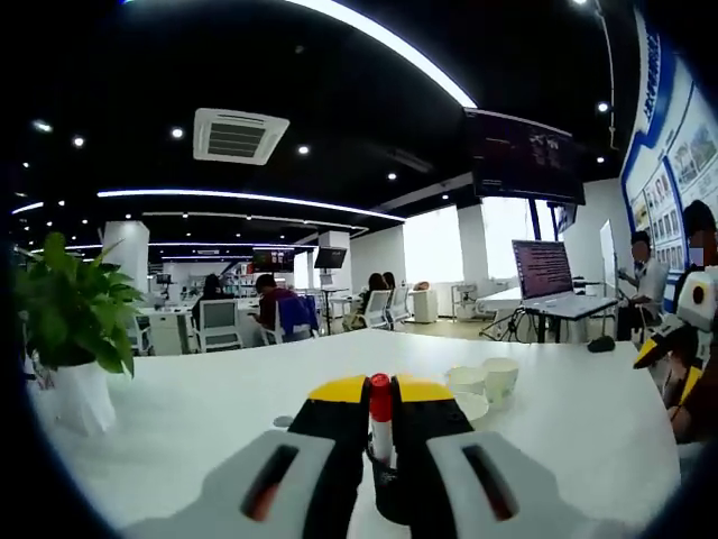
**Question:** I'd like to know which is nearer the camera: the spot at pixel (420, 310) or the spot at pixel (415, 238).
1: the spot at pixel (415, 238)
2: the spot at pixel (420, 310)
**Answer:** 2

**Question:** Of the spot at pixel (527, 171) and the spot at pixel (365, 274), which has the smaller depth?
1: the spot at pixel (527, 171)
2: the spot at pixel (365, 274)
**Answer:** 1

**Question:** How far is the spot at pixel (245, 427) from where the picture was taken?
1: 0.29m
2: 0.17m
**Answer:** 1

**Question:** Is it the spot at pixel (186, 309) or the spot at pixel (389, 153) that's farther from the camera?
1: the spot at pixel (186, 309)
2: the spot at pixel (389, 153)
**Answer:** 2

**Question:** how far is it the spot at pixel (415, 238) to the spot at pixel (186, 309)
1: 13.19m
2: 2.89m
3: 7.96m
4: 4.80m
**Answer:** 4

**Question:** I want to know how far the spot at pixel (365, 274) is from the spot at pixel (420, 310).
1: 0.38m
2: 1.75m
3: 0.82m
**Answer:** 2

